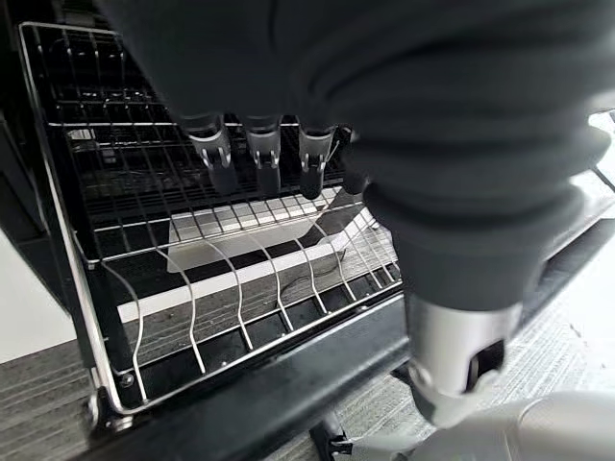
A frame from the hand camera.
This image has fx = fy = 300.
Please tell me the depth of the spot at pixel (220, 61) as seen from the camera.
66 millimeters
Please tell me the depth of the spot at pixel (356, 106) as seen from the camera.
58 millimeters
Please tell me the depth of the spot at pixel (357, 164) as seen from the camera.
66 millimeters
Please tell me the depth of the spot at pixel (122, 425) as seen from the camera.
127 millimeters
Please tell me the depth of the spot at pixel (410, 325) as seen from the camera.
87 millimeters
Please tell me the depth of the spot at pixel (341, 323) as seen from the camera.
168 millimeters
